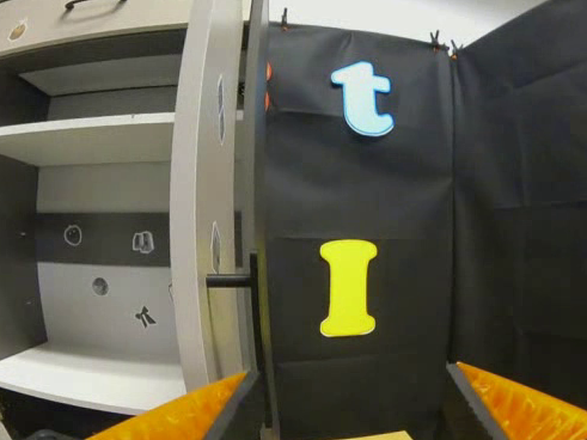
Prompt: Estimate the camera's range to the spot at pixel (63, 98). (Unit: centimeters) Round it. Say it as you would aloud.
Response: seventy-two centimetres

Prompt: Compare the depth of the spot at pixel (255, 138) and the spot at pixel (317, 352). Which is farther?
Response: the spot at pixel (317, 352)

Prompt: How far away from the viewer does the spot at pixel (304, 230) sit (centimeters)? Round it. Say it as you would aloud.
Response: one hundred eight centimetres

Prompt: Estimate depth: the spot at pixel (84, 46). (Unit: centimeters) Round it. Say it as you would aloud.
Response: forty-eight centimetres

Prompt: Work out how far the spot at pixel (359, 414) is from the camera's viewpoint. (Unit: centimeters) Round it. Say it as you would aloud.
Response: one hundred six centimetres

Prompt: Camera-to-spot at pixel (320, 257) range (centimeters)? Round it. Say it as you would aloud.
Response: one hundred eight centimetres

